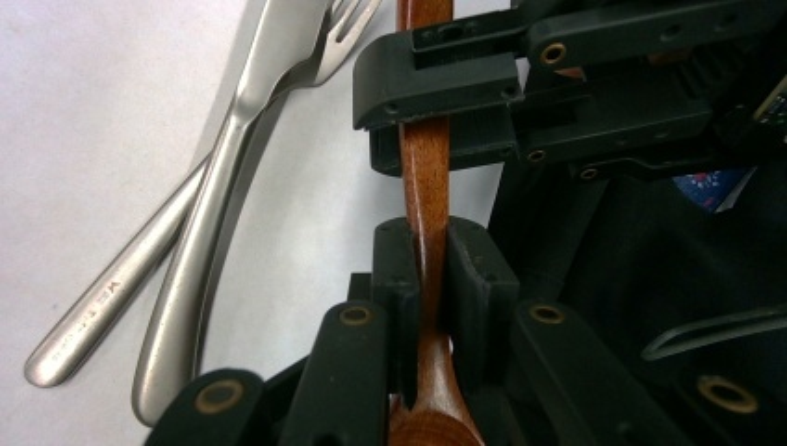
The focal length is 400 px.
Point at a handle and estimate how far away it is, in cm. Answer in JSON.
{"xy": [75, 337], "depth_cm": 13.1}
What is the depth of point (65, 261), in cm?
13.3
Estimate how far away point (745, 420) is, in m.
0.049
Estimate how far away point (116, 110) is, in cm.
14.0
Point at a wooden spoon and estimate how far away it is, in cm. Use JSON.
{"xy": [438, 422], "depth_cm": 8.1}
